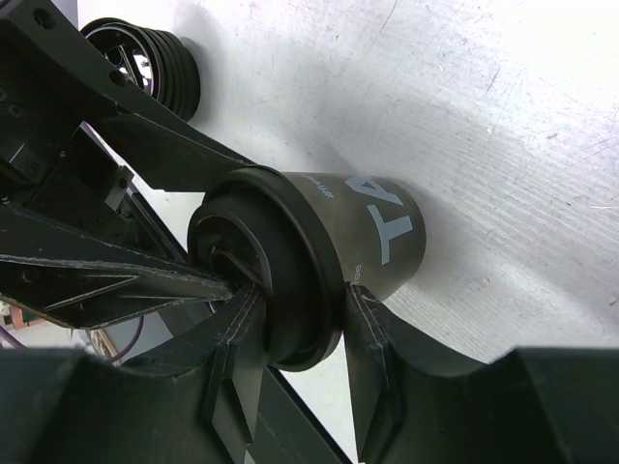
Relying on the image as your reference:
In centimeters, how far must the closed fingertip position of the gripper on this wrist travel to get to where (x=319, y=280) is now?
2.1

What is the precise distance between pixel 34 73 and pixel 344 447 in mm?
306

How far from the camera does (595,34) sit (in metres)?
0.140

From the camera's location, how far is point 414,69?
19.3 centimetres

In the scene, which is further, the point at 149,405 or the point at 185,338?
the point at 185,338

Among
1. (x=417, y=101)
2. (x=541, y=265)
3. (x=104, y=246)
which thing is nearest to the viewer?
(x=104, y=246)

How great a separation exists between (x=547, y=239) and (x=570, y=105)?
0.055m

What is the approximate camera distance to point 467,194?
18.5cm

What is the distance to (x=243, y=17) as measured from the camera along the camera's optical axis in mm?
283

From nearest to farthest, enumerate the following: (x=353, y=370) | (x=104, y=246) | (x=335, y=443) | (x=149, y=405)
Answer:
(x=149, y=405) < (x=353, y=370) < (x=104, y=246) < (x=335, y=443)

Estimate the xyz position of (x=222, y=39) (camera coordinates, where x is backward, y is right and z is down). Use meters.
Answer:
(-0.306, -0.068, -0.155)

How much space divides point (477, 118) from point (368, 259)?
85mm

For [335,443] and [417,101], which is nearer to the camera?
[417,101]

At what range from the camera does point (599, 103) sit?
0.467 ft

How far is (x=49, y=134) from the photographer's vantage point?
0.536 ft

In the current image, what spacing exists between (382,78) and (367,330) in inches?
6.16

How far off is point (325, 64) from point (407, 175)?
8.9 centimetres

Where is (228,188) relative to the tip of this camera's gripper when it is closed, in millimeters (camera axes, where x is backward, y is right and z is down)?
(-7, -29, -36)

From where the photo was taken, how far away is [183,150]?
0.571ft

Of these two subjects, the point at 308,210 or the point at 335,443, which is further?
the point at 335,443

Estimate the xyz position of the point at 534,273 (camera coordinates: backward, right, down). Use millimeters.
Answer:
(-170, 102, 19)

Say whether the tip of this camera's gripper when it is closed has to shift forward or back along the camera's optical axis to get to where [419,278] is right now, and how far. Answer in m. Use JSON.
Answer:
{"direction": "forward", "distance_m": 0.066}

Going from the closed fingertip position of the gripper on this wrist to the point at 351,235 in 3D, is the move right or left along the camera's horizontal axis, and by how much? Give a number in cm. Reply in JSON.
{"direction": "right", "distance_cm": 2.0}

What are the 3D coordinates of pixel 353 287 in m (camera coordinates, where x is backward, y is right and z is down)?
(-0.141, 0.017, 0.021)

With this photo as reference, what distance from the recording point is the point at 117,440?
0.041 m

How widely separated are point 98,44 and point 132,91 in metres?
0.195

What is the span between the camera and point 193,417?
56mm
